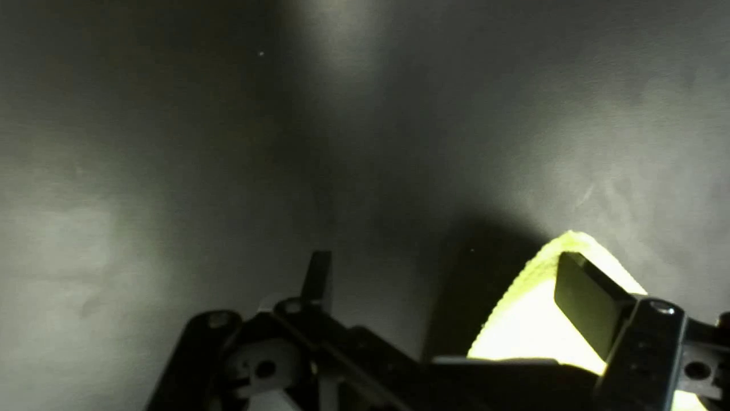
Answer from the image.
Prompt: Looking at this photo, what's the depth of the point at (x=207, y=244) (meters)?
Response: 0.189 m

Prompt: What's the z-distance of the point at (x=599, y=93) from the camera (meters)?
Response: 0.188 m

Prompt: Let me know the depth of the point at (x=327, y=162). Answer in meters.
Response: 0.186 m

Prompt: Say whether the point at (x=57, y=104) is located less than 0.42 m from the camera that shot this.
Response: yes

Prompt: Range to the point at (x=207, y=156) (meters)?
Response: 0.183 m

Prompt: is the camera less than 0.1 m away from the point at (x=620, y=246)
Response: no

